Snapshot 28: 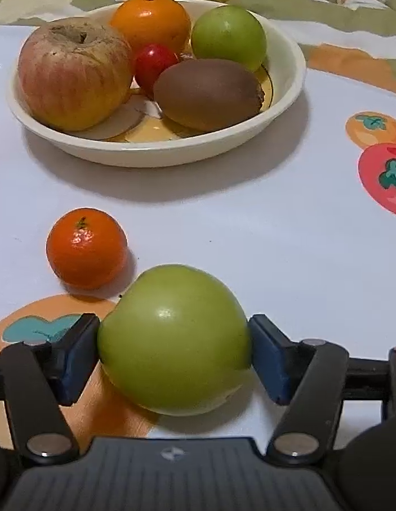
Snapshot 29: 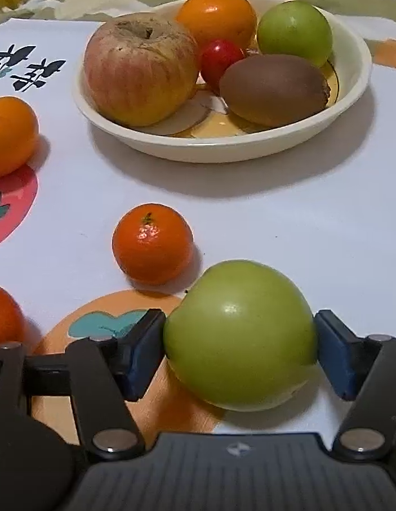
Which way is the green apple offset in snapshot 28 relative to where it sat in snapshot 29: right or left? left
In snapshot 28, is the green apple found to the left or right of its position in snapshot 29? left
